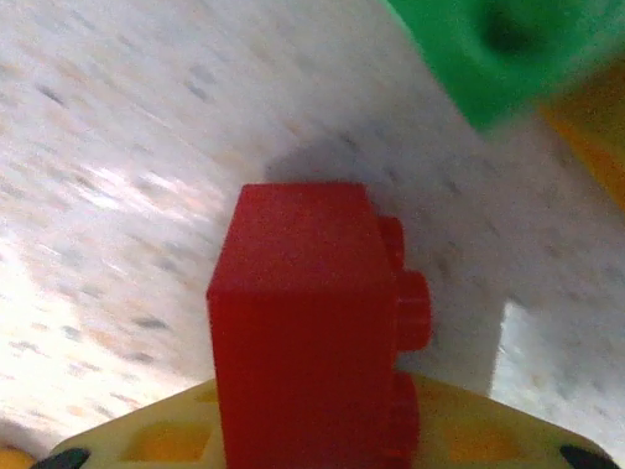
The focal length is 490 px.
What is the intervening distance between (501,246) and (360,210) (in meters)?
0.03

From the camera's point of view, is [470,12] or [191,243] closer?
[470,12]

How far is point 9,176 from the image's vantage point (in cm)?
8.5

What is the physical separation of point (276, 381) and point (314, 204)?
0.085 feet

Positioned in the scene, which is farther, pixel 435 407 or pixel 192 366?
pixel 192 366

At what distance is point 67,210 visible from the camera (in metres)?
0.09

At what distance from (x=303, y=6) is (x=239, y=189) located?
30mm

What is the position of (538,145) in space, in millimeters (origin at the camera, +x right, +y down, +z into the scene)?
(34, -13, 71)

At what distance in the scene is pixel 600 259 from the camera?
7.7 cm

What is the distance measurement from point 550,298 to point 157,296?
0.07 meters

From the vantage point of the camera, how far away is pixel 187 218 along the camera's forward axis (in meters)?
0.08

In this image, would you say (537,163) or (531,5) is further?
(537,163)

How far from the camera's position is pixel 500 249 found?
0.259 feet

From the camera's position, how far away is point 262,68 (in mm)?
71

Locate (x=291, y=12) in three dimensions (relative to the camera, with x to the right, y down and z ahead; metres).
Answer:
(-0.003, -0.031, 0.067)

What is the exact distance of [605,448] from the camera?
0.09 metres

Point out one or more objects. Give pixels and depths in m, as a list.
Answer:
- red brick (313, 335): 0.052 m
- green brick (510, 3): 0.037 m

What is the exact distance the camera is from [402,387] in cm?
6.9
